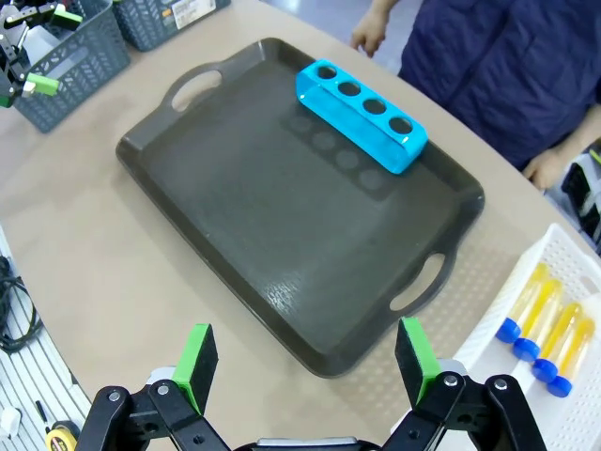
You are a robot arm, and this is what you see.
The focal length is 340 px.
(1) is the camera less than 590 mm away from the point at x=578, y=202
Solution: no
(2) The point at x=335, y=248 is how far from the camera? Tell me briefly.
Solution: About 366 mm from the camera.
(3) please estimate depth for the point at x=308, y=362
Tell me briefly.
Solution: Estimated at 305 mm.
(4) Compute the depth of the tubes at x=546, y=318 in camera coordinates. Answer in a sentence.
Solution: Its depth is about 308 mm.
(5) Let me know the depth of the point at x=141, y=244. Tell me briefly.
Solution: 375 mm or so.
